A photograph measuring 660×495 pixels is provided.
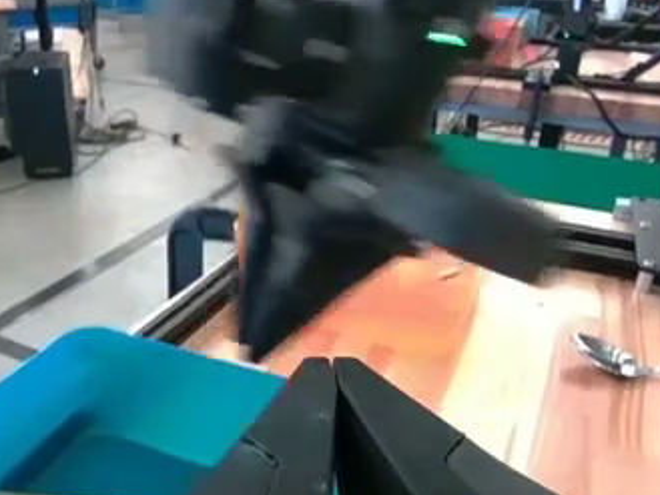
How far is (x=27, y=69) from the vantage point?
3.242 meters

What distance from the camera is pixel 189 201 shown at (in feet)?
10.316

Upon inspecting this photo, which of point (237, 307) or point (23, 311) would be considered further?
point (23, 311)

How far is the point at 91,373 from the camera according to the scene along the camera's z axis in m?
0.355

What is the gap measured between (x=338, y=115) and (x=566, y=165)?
1.281 metres

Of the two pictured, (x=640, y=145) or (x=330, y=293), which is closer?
(x=330, y=293)

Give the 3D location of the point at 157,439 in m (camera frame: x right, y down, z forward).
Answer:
(-0.099, 0.110, 0.361)

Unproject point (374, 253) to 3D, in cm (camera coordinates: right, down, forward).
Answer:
(1.6, 0.3, 24.6)

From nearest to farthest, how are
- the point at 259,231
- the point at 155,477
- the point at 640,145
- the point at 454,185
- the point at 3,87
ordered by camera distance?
the point at 454,185
the point at 259,231
the point at 155,477
the point at 640,145
the point at 3,87

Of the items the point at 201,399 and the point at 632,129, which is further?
the point at 632,129

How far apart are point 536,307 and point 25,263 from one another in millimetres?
2288

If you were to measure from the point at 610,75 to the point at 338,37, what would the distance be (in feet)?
5.215

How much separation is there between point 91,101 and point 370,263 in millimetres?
4438

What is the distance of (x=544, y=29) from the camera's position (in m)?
1.728

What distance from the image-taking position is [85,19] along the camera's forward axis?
4.407 meters

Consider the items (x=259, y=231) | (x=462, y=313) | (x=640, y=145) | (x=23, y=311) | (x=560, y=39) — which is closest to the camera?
(x=259, y=231)

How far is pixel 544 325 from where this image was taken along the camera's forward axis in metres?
0.524

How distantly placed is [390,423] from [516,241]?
0.367 feet

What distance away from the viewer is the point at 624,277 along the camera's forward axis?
0.618 m

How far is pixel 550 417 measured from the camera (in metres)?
0.418

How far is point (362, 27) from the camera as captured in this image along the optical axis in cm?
21.5

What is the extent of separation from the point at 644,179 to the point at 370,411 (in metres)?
1.384

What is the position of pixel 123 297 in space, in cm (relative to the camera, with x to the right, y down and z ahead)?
(-73.2, 17.8, 224.3)
